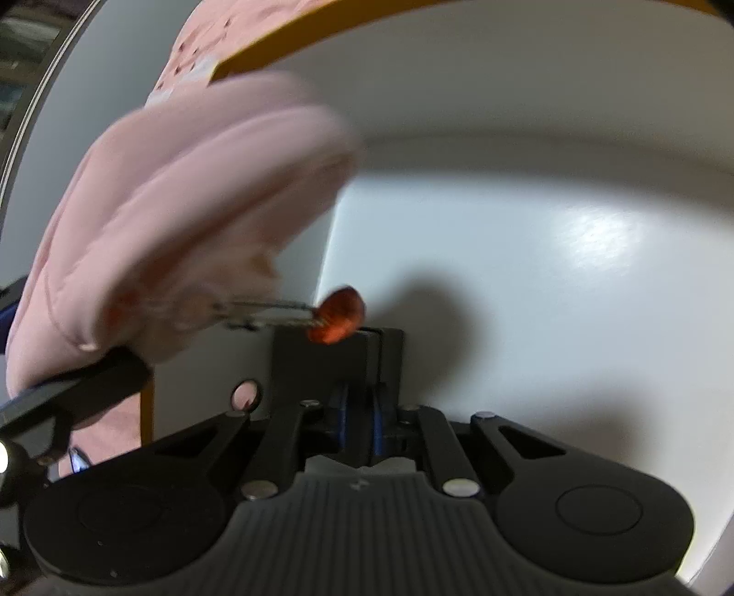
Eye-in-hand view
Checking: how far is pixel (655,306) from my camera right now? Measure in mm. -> It's 117 mm away.
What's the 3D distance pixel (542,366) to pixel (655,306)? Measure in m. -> Close to 0.066 m.
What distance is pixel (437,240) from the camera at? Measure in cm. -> Pixel (437,240) sits about 18.9 cm away.
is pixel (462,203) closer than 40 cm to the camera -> yes
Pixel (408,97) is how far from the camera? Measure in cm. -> The depth is 13.2 cm.
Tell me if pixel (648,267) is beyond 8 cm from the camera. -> yes
